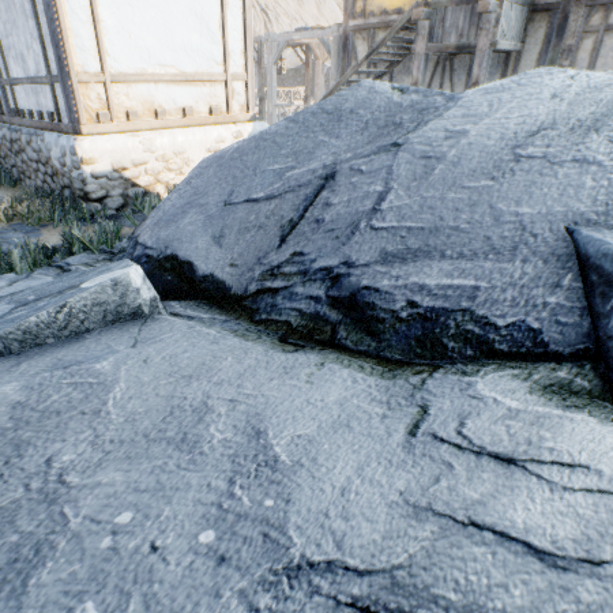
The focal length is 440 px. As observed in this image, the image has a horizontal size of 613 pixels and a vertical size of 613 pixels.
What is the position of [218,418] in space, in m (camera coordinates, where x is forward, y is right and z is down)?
(2.00, -0.42, 0.53)

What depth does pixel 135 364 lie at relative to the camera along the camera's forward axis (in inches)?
86.3

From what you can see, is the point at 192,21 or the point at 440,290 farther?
the point at 192,21

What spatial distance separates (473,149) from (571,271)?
1.01 metres

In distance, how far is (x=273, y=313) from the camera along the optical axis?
9.37ft

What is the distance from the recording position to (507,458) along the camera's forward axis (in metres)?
1.88

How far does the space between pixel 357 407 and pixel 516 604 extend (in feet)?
3.11

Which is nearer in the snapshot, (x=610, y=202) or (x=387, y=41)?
(x=610, y=202)

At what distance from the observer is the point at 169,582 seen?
4.55 feet

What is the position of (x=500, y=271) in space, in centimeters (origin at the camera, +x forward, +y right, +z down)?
(252, 105, -18)

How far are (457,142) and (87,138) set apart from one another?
185 inches

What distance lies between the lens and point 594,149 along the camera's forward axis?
109 inches

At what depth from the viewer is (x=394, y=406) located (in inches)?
85.6

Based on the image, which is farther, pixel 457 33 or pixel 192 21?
pixel 457 33

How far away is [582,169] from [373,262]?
1269mm

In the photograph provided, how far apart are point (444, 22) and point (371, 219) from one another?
9.40m

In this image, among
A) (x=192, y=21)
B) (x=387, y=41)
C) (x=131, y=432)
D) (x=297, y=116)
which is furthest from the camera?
(x=387, y=41)

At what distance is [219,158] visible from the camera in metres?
3.73

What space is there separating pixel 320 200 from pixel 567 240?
151 cm

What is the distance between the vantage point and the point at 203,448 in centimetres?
184

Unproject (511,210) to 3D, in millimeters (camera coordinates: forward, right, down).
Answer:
(2710, 1180, -552)

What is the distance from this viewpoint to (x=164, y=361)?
2.24 m

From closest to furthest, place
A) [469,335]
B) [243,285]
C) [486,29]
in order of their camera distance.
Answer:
[469,335] < [243,285] < [486,29]
